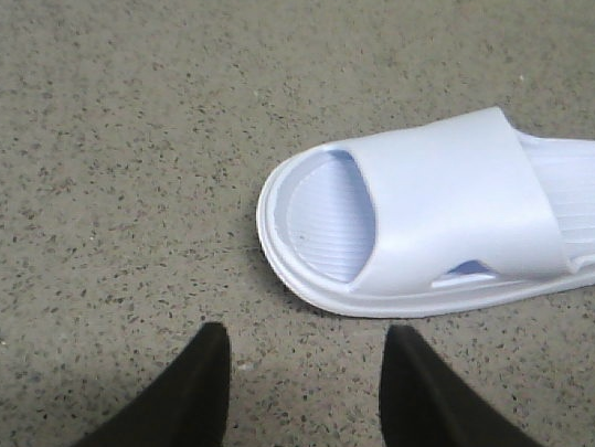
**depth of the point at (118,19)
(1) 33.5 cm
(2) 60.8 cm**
1

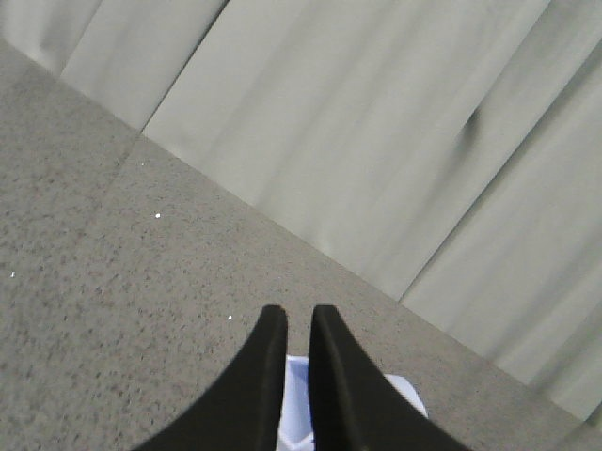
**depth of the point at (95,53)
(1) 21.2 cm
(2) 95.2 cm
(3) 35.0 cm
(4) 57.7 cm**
4

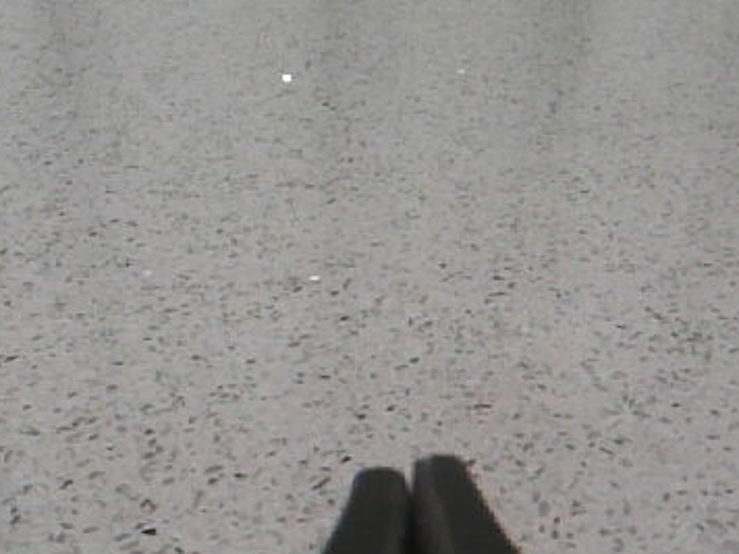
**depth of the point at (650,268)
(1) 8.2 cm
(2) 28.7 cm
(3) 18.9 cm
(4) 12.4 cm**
2

